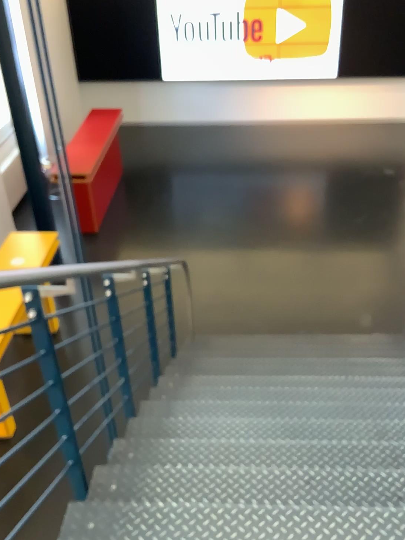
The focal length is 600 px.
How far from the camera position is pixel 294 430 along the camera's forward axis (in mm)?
2768

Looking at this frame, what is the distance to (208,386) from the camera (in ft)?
12.5

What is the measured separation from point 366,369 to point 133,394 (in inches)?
66.8

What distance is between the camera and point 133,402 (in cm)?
336

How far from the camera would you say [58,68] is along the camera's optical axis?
2.16 meters

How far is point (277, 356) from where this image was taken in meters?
4.62

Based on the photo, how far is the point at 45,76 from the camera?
215cm

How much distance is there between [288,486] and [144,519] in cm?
55

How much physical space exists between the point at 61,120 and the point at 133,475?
4.46 feet

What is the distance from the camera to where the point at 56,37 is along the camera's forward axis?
84.1 inches

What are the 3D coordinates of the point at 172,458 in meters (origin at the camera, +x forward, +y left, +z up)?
(2.45, 0.12, -0.78)

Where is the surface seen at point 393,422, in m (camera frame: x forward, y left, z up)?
(2.86, -0.93, -0.74)

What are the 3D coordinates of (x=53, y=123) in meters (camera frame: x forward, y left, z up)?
(2.22, 0.54, 0.53)

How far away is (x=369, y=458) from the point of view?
2.39 meters

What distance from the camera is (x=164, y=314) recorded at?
4.33 meters
